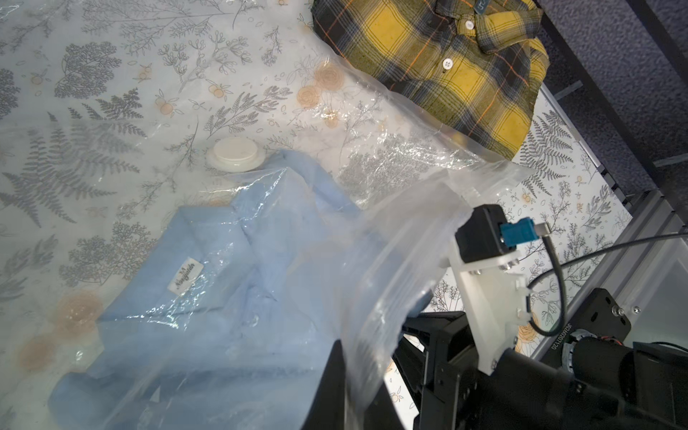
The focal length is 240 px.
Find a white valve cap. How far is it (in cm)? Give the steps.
Pixel: (235, 153)
Edge pixels: (206, 154), (265, 154)
Apparent size = 265 - 206 = 59 px
Actual size: about 6.3 cm
Distance from the camera = focal length * actual size / apparent size = 240 * 6.3 / 59 = 25.6 cm
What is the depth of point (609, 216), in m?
0.372
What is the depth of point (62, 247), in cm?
23.1
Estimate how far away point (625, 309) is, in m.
0.351
